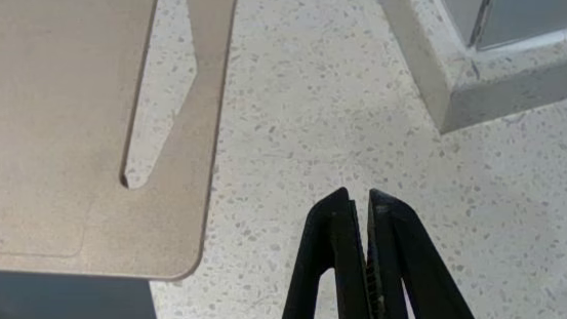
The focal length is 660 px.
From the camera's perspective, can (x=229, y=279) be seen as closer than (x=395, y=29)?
Yes

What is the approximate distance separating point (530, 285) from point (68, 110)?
273mm

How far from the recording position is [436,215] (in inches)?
13.65

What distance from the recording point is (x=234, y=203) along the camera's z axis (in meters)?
0.354

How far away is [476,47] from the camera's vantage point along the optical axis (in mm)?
333

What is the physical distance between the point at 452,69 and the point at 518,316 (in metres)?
0.129

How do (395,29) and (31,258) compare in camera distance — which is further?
(395,29)

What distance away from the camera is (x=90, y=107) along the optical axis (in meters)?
0.385

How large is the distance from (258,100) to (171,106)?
50 millimetres

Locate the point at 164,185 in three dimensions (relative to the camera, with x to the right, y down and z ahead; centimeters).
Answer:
(-6.5, 1.5, 35.9)

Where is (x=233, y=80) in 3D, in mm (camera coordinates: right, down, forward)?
(-30, -45, 391)

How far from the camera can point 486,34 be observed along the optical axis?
323mm

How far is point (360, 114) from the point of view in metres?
0.378

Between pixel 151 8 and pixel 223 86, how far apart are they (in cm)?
7.5

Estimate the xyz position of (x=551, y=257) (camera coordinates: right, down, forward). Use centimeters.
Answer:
(13.9, 5.1, 33.2)

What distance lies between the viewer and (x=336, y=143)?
14.53 inches

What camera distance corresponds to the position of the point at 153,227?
347 mm

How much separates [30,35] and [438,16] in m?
0.243

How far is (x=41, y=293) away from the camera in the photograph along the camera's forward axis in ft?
1.528

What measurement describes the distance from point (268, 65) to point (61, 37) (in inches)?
5.04
